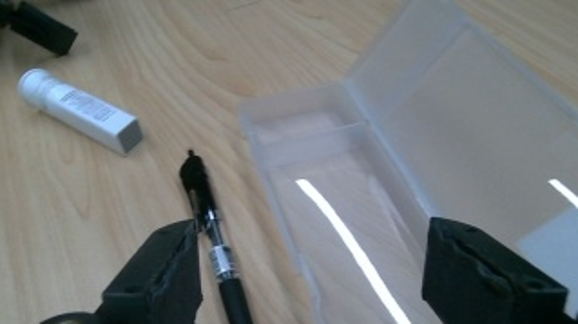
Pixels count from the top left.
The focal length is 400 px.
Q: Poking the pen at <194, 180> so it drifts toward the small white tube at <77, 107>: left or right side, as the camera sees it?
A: Right
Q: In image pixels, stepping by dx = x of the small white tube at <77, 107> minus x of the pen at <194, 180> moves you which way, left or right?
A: Left
